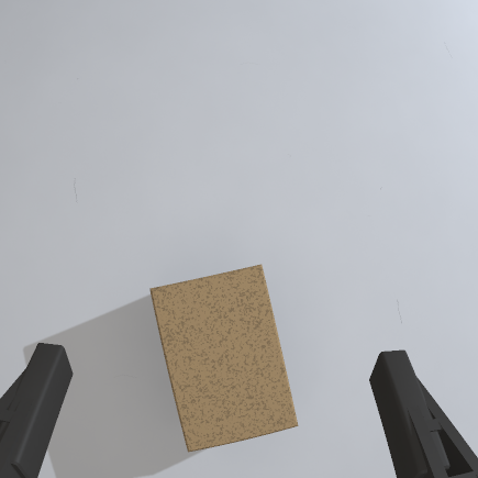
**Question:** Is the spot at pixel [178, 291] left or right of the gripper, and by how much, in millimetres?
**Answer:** 17 mm to the left.

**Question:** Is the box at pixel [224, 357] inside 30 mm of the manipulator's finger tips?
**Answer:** No.

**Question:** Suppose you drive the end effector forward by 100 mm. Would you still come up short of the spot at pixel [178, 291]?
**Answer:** No.

